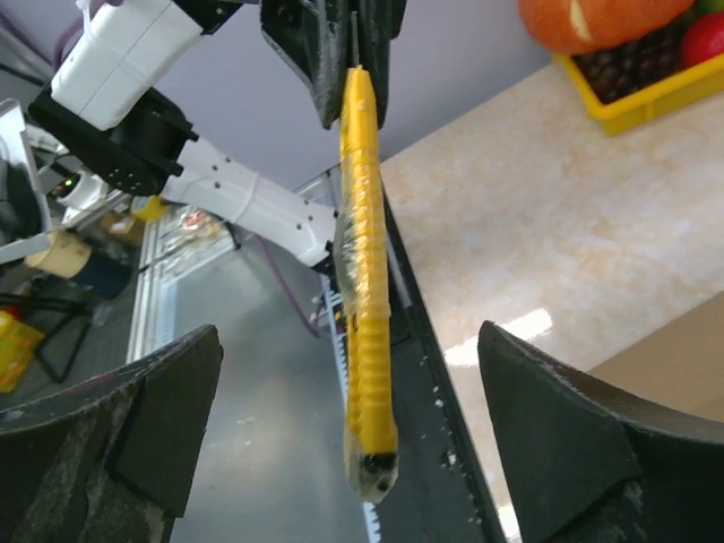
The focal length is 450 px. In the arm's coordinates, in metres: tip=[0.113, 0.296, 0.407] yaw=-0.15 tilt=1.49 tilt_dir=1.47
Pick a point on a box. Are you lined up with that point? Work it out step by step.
Box: pixel (672, 368)
Going straight down, the gripper lands at: (538, 494)
Gap right in the picture ≈ 0.144 m
Gap up in the picture ≈ 0.086 m
Picture right, in the arm's axes = (cos(yaw), sin(yaw)) = (cos(-0.15), sin(-0.15)) = (0.989, -0.149)
Picture up, in the arm's axes = (-sin(yaw), cos(yaw)) = (0.149, 0.989)
Move = gap right × picture right + gap up × picture up = 0.144 × (0.989, -0.149) + 0.086 × (0.149, 0.989) = (0.155, 0.064) m
New position = tip + move = (0.113, 0.296) + (0.155, 0.064) = (0.268, 0.360) m
Length of the move = √(0.155² + 0.064²) = 0.168 m
Lined up (within 0.02 m)? 0.168 ≥ 0.02, so no
